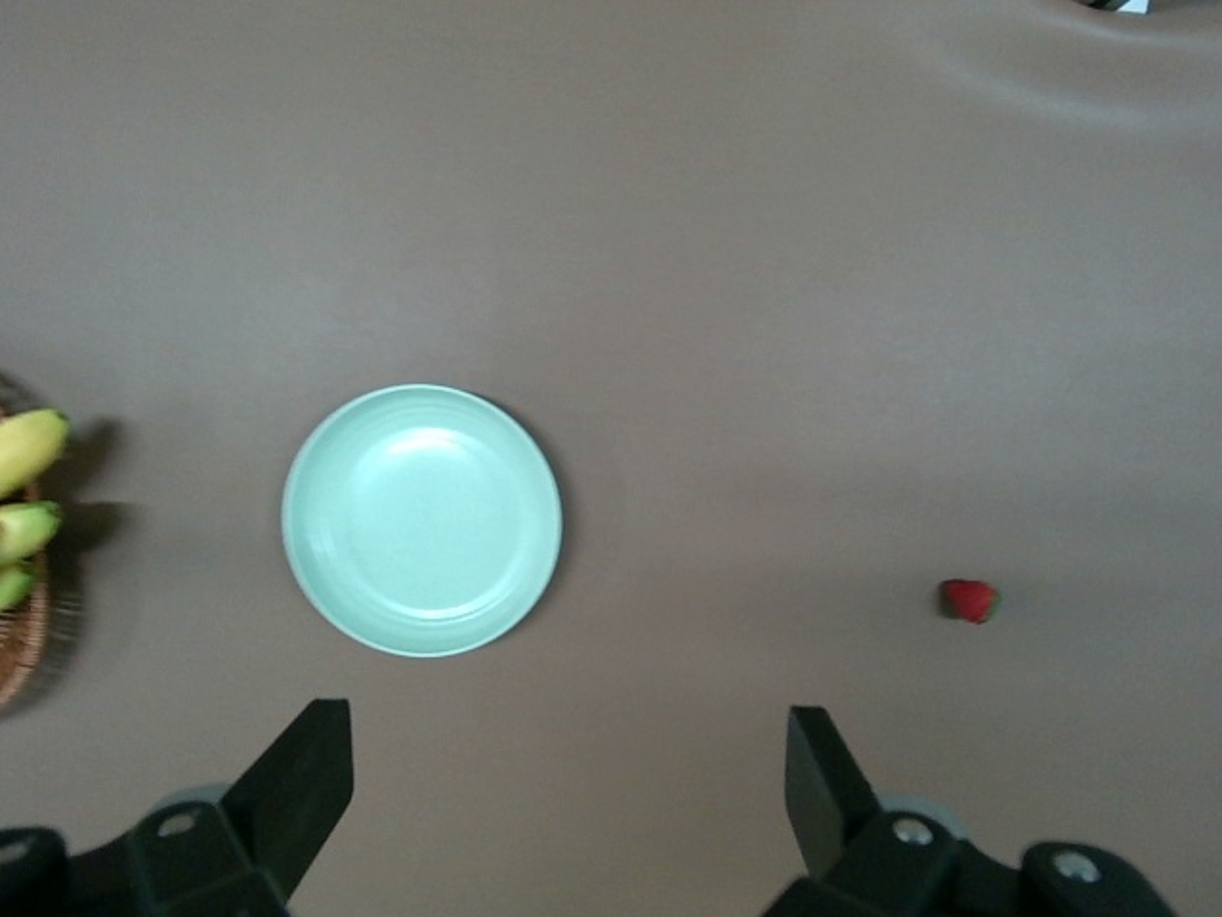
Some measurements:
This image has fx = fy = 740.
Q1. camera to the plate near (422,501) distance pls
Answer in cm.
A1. Around 54.9 cm

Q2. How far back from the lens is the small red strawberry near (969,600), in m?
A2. Around 0.548 m

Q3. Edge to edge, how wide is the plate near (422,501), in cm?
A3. Around 19.9 cm

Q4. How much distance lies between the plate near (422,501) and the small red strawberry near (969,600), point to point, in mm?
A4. Around 412 mm

